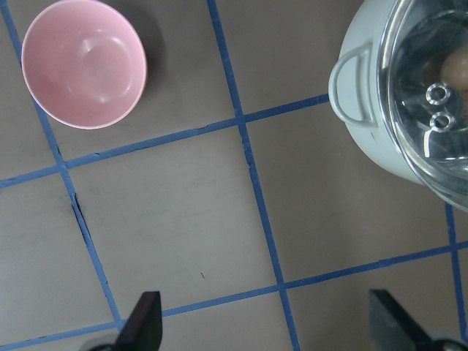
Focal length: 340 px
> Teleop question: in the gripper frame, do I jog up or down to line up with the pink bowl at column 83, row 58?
up
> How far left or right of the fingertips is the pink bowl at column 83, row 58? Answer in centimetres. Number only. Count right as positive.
-19.3
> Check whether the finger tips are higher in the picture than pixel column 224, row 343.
yes
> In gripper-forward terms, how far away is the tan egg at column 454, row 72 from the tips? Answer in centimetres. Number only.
20.4
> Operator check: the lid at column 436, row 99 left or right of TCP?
right
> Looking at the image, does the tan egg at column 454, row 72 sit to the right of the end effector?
yes
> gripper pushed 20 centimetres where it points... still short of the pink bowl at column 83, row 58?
yes
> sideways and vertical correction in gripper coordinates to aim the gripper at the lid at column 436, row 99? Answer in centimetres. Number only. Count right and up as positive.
[20.6, 12.0]
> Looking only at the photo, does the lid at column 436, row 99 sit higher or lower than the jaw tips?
higher
